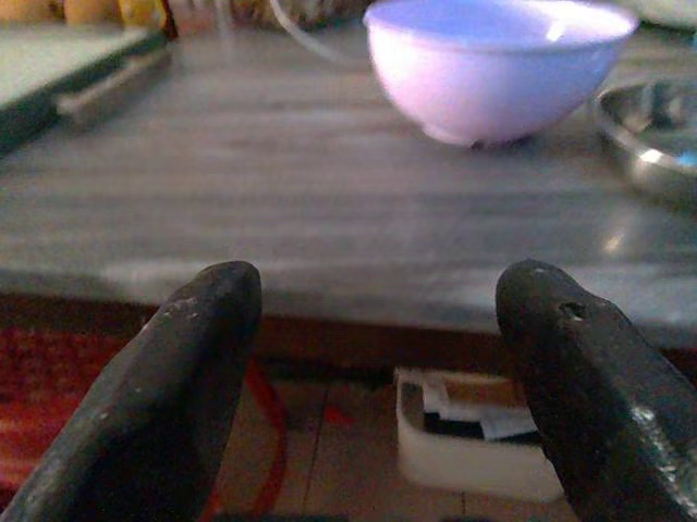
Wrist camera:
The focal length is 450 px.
Prompt: From where the camera stands, is the spot at column 276, row 294 or the spot at column 98, row 199 closer?
Response: The spot at column 276, row 294

Prompt: Guess how far the spot at column 90, row 188 is from the lens. [centimetres] Write numbers in words.
Response: Twenty-three centimetres

Prompt: How far is the spot at column 61, row 91 beyond the spot at column 185, row 500 as seen from the camera, in centimetres? Write numbers in words.
Response: Twenty-three centimetres

